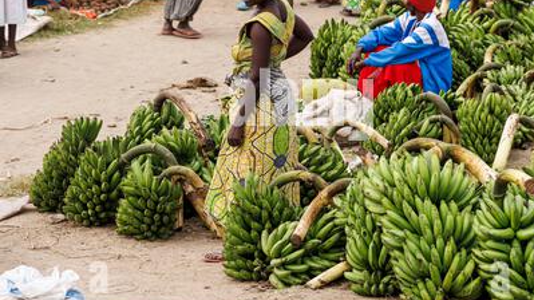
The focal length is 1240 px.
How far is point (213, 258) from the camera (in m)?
6.322
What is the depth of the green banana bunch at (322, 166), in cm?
693.6
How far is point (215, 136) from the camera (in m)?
7.426
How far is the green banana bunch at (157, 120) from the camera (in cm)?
756.1
